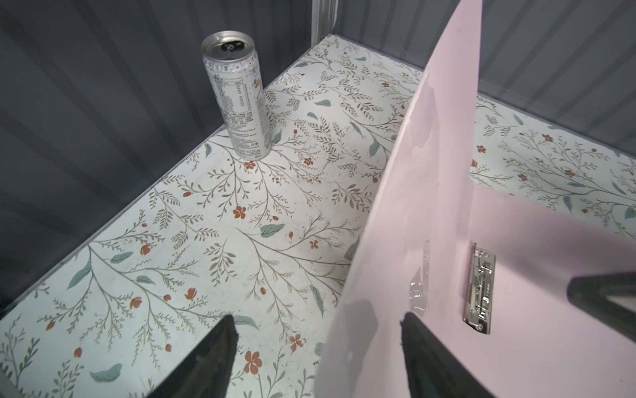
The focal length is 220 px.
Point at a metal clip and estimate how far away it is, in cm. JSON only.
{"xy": [478, 312], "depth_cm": 26.0}
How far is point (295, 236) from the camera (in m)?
0.29
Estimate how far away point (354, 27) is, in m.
0.55
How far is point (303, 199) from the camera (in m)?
0.32
